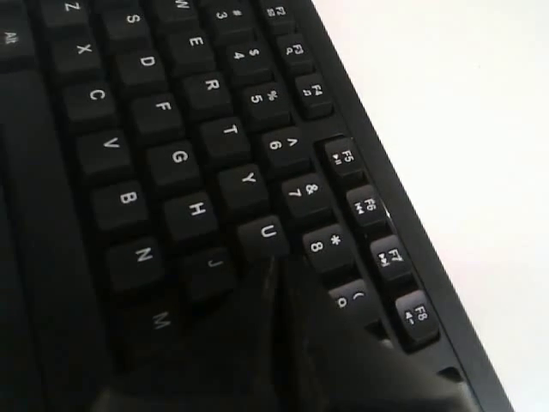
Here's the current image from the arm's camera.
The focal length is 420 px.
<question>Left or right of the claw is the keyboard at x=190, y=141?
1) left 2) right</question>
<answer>1) left</answer>
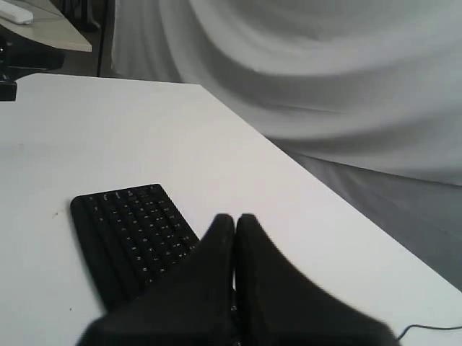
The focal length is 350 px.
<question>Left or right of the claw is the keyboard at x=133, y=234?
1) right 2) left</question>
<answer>2) left</answer>
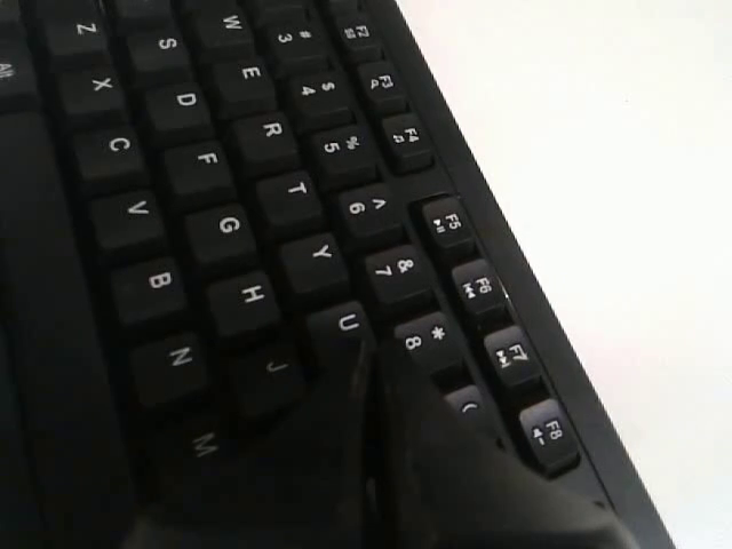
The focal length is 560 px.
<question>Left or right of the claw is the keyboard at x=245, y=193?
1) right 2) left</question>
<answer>2) left</answer>
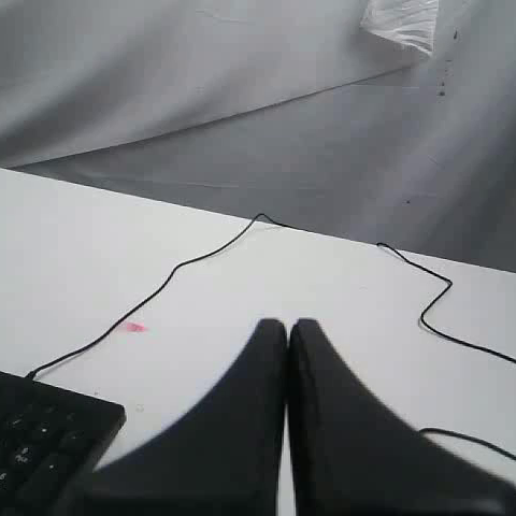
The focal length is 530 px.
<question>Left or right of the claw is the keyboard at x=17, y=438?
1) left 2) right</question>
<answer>1) left</answer>
